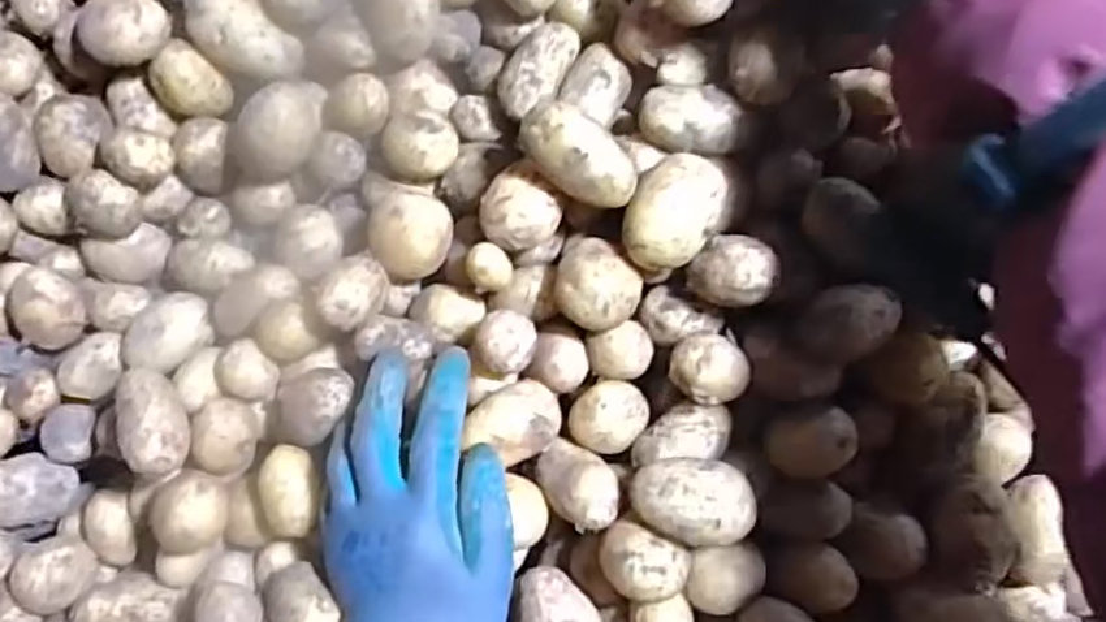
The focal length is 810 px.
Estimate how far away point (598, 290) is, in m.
0.421
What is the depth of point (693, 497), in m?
0.398
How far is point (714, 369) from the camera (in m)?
0.415
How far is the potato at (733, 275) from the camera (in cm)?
43.0
